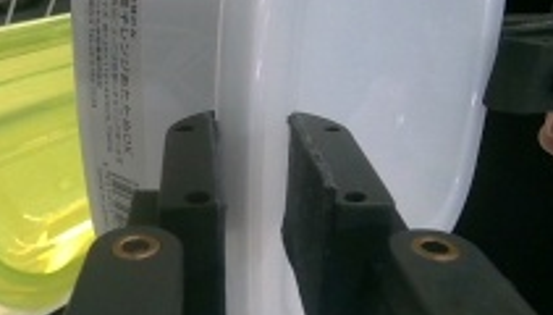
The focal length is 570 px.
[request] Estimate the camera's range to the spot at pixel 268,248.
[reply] 119 mm
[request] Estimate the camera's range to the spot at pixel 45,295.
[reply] 176 mm
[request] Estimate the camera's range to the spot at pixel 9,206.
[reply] 191 mm
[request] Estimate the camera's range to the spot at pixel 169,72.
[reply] 133 mm
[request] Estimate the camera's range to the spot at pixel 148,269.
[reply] 67 mm
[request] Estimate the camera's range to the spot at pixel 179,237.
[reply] 78 mm
